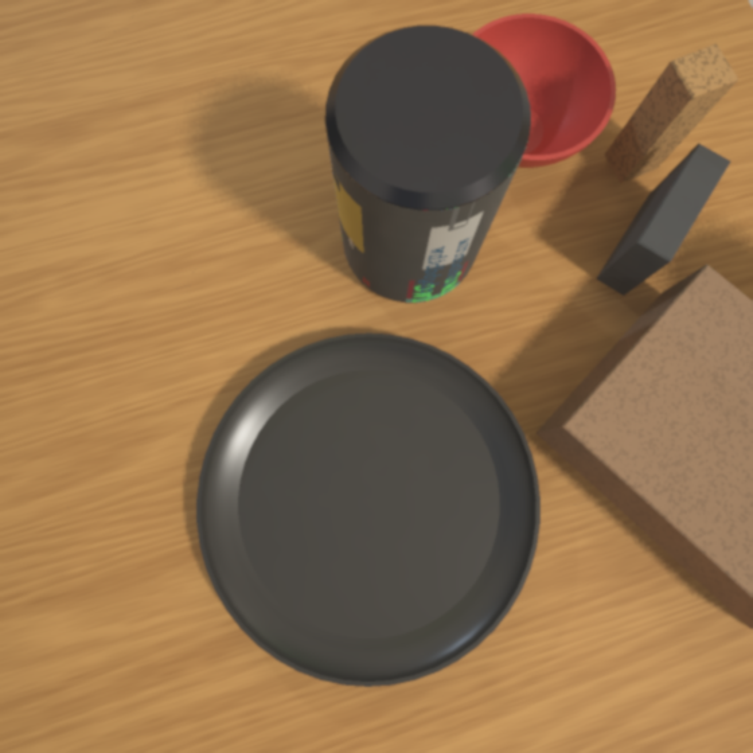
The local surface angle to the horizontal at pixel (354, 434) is 0 deg.
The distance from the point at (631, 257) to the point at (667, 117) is 0.066 meters.
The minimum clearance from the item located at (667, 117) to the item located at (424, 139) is 0.086 meters.
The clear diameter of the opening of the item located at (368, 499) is 0.161 meters.
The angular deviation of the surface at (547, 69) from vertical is 37 deg.
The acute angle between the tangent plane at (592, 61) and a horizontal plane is 75 deg.
